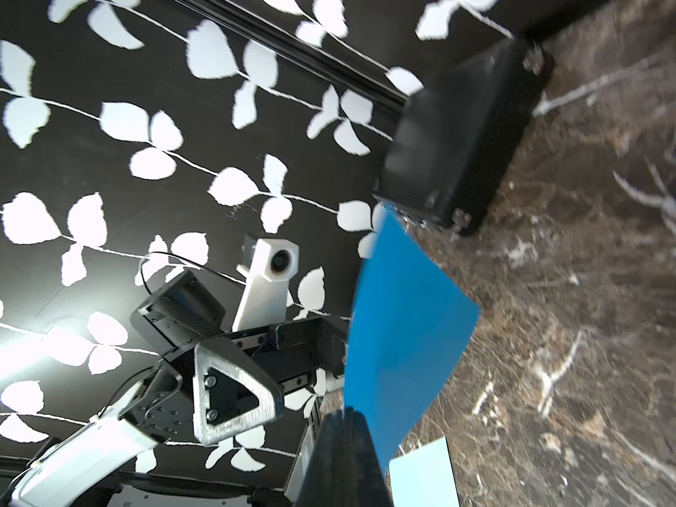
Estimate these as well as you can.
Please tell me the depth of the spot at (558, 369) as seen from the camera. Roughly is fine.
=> 23cm or so.
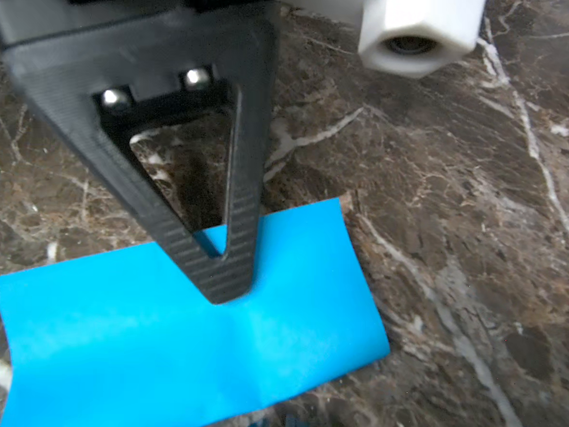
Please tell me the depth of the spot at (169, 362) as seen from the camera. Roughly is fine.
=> 10cm or so.
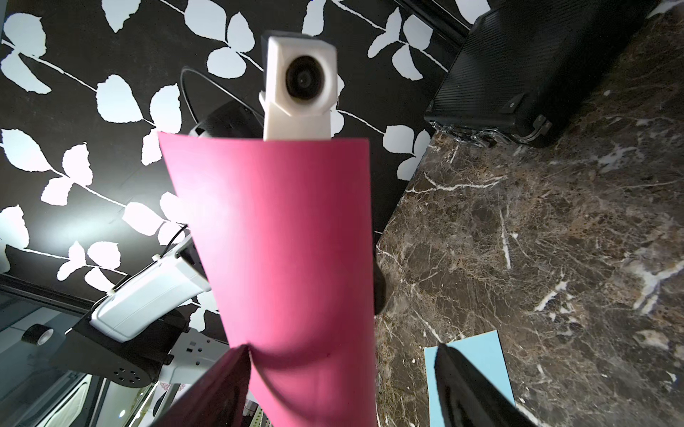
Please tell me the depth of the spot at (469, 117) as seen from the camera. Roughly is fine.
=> 38cm or so.
